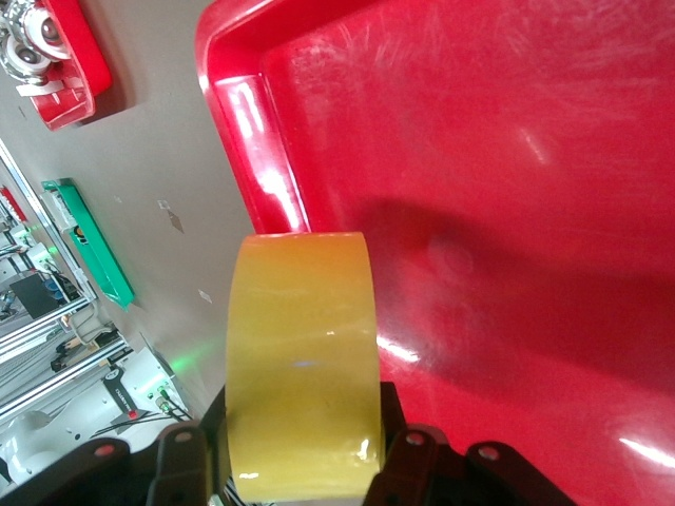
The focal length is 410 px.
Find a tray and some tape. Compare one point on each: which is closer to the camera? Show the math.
Tray: pixel (506, 190), depth ≈ 16.1 cm
Tape: pixel (304, 349), depth ≈ 13.5 cm
Depths: 13.5 < 16.1
Closer: tape
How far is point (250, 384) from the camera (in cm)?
13.3
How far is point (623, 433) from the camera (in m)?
0.176
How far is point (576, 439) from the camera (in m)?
0.197
